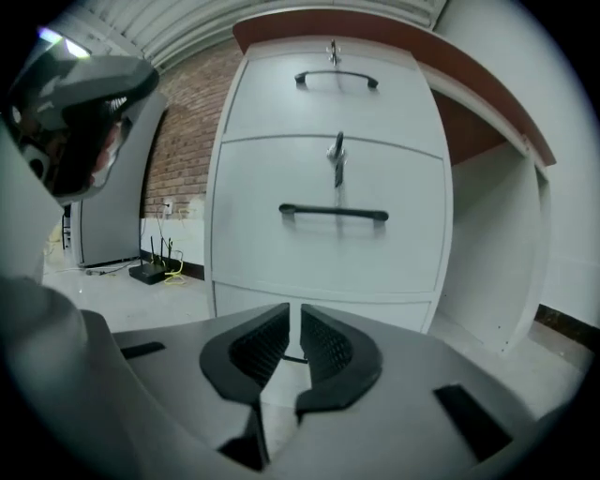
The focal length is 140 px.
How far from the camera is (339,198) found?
0.147 meters

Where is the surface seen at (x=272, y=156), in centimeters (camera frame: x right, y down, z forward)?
(-3.1, -9.5, 15.3)

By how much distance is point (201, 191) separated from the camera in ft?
2.495

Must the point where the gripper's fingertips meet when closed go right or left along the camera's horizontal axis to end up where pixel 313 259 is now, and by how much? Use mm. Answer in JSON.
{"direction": "right", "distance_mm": 24}

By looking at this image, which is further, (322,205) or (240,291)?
(240,291)

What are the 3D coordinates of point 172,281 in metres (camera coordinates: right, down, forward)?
(-0.720, 0.260, 0.620)

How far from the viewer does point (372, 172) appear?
14.0 cm

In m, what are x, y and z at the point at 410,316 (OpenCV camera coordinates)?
(0.150, 0.109, 0.145)

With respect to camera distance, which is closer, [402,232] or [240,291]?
[402,232]

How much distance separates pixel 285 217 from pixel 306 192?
1.43 inches

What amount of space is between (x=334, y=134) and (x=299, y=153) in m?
0.048

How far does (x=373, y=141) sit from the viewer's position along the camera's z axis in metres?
0.136

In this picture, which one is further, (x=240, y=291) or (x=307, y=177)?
(x=240, y=291)

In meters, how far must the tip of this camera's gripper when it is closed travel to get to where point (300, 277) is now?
0.053

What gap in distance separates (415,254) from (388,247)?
39 millimetres

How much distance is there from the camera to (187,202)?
0.777m

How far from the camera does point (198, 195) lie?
0.764m

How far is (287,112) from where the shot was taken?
0.146m

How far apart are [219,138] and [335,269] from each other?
0.231m

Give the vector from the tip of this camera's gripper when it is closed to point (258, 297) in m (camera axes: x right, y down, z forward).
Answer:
(-0.044, 0.026, 0.061)

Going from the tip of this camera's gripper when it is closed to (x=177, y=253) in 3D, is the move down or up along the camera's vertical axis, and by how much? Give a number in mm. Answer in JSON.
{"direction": "down", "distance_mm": 64}

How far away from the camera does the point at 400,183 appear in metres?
0.136

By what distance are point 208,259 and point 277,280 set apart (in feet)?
0.331

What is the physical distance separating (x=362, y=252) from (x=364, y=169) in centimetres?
9.4

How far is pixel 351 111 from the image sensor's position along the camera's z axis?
0.136 meters
